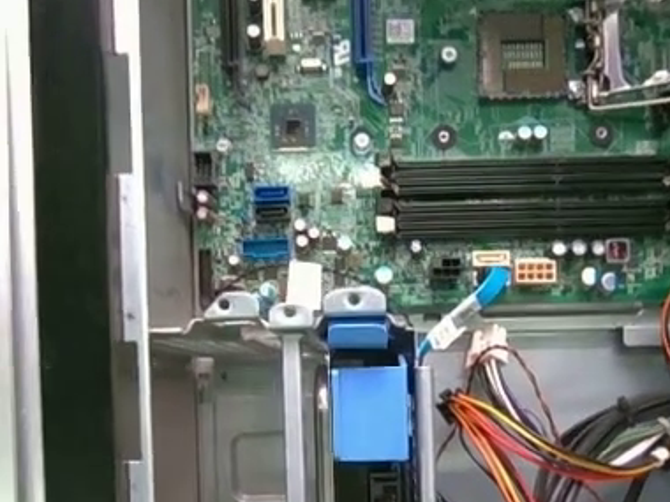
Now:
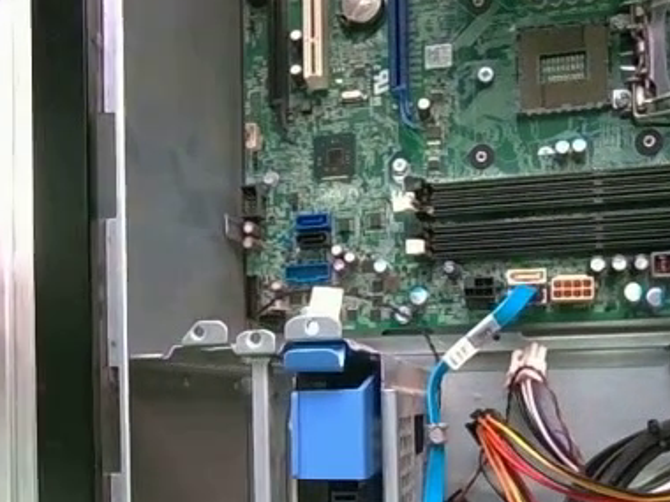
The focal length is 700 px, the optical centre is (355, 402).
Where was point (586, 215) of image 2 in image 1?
[546, 201]
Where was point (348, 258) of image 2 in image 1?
[311, 233]
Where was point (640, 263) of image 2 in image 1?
[597, 249]
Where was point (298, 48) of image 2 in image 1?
[256, 8]
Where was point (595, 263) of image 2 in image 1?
[557, 247]
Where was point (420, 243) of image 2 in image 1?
[390, 221]
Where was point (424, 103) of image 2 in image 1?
[390, 78]
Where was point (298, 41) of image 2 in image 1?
[257, 1]
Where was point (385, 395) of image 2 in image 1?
[420, 373]
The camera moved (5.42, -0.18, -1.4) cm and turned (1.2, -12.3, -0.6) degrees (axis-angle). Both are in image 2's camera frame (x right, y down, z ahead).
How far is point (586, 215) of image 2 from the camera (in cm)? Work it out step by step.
Same point in image 1: (546, 201)
Lens distortion: small
Without the rotation = (546, 201) rotated by (-1.2, 12.3, 0.6) degrees = (721, 203)
Parallax in x = 721 − 586 = 135 px
Pixels from centre = 721 − 355 = 366 px
Depth = (focal length × move right − pixels from centre × move ahead) ÷ parallax = (700 × 5.42 − 366 × (-1.4)) ÷ 135 = (3794 − (-512.4)) ÷ 135 = 4306.4 ÷ 135 = 31.9 cm
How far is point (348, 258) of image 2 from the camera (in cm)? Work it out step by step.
Same point in image 1: (311, 233)
Lens distortion: small
Without the rotation = (311, 233) rotated by (-1.2, 12.3, 0.6) degrees = (464, 247)
Parallax in x = 464 − 348 = 116 px
Pixels from centre = 464 − 355 = 109 px
Depth = (focal length × move right − pixels from centre × move ahead) ÷ parallax = (700 × 5.42 − 109 × (-1.4)) ÷ 116 = (3794 − (-152.6)) ÷ 116 = 3946.6 ÷ 116 = 34.0 cm
